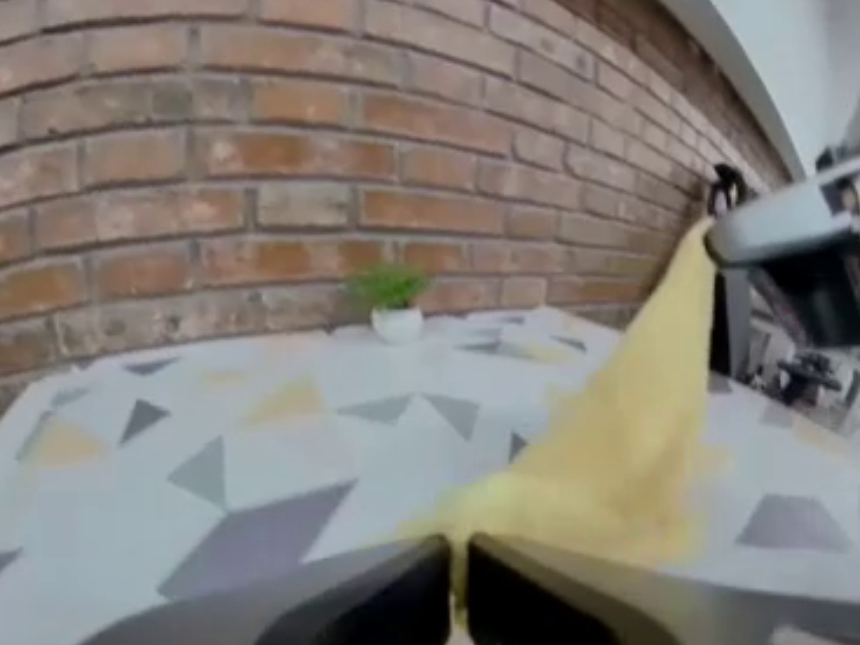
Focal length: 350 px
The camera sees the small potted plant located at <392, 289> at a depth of 39.4 centimeters.
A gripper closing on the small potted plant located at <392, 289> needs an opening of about 7.4 centimeters.
